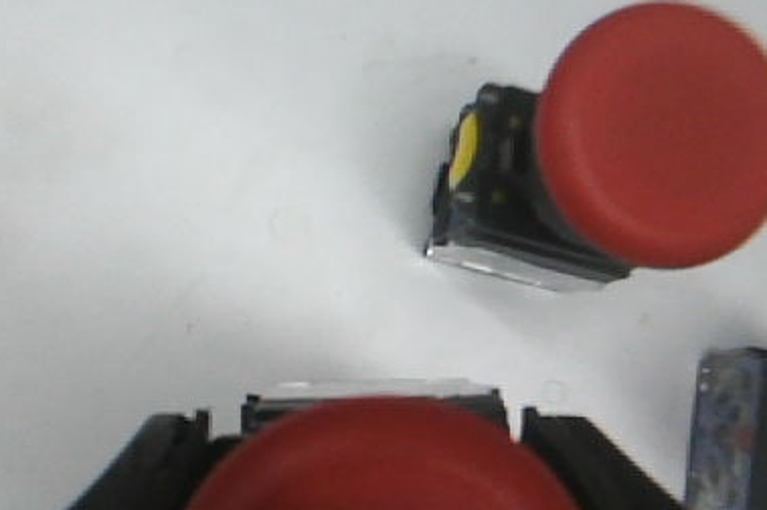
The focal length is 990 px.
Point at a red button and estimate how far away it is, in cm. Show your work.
Pixel: (666, 118)
Opposite edges: (607, 251), (723, 19)
Span in pixels = √((723 − 607)² + (251 − 19)²) = 259 px
True span ≈ 3.8 cm
Depth = focal length × true span ÷ span in pixels = 990 × 3.8 ÷ 259 = 14.5 cm
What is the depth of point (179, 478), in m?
0.105
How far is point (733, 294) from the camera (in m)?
0.222
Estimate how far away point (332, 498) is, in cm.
8.9
